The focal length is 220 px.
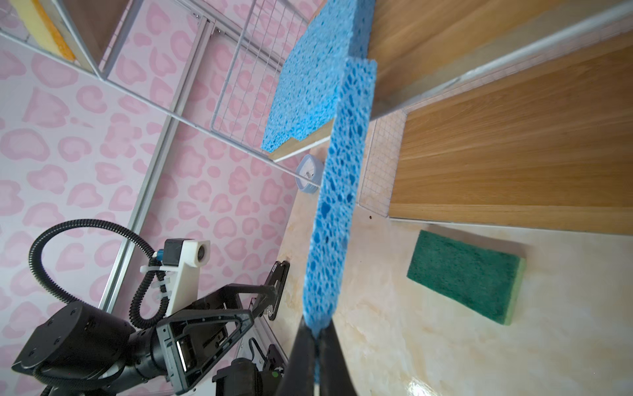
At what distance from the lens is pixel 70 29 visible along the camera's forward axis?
0.13 metres

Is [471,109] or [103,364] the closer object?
[103,364]

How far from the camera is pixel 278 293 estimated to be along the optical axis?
0.63m

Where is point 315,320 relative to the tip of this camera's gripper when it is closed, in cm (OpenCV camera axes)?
(0.0, -0.8, -1.2)

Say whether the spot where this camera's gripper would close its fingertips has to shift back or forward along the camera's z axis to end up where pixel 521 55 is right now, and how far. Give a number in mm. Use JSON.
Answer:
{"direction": "back", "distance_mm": 25}

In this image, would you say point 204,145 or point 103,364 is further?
point 204,145

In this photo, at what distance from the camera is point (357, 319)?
15.67 inches

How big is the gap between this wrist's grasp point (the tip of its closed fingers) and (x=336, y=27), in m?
0.18

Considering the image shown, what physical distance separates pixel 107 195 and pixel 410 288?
0.73 m

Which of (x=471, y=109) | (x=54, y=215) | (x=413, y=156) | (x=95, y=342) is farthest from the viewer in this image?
(x=54, y=215)

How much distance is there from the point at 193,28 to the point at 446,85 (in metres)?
0.76

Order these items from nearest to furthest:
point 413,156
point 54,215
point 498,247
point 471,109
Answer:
point 498,247
point 471,109
point 413,156
point 54,215

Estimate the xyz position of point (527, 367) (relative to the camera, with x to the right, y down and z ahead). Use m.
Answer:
(0.211, 0.155, 0.218)

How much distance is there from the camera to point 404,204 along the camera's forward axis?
0.37 meters

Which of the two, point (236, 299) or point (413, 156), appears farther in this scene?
point (413, 156)

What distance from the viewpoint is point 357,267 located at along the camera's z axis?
1.420 feet

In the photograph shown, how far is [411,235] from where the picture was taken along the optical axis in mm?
360

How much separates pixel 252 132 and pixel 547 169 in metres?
0.69

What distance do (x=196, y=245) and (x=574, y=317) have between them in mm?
397

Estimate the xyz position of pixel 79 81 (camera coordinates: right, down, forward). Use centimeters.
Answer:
(-55.1, -25.7, 51.9)

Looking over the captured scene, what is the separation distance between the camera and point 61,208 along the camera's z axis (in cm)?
52.6

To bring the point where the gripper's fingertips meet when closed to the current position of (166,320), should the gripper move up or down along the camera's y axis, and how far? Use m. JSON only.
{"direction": "down", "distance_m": 0.065}

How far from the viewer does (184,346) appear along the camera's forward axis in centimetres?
21.8

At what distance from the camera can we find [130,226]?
565 mm

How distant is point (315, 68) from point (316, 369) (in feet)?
0.59

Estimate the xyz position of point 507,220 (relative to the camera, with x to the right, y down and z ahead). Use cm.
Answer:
(22.1, 2.3, 25.3)

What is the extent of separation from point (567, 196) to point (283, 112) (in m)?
0.29
